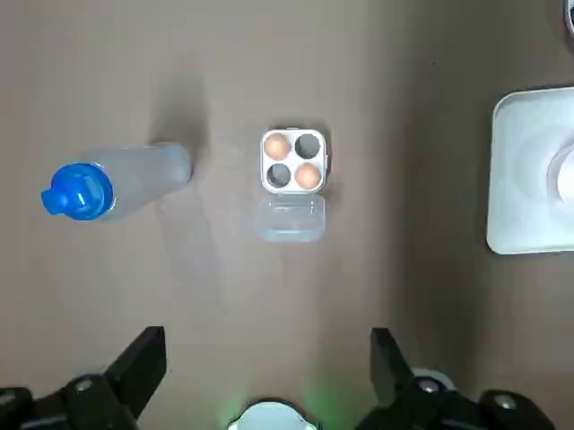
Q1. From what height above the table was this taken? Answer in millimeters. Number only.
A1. 596

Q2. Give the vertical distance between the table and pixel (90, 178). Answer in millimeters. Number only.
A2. 245

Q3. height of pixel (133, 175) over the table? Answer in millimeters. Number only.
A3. 189

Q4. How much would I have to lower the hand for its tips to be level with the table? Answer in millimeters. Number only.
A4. 459

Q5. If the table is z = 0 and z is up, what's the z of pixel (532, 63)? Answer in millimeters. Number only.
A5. 0

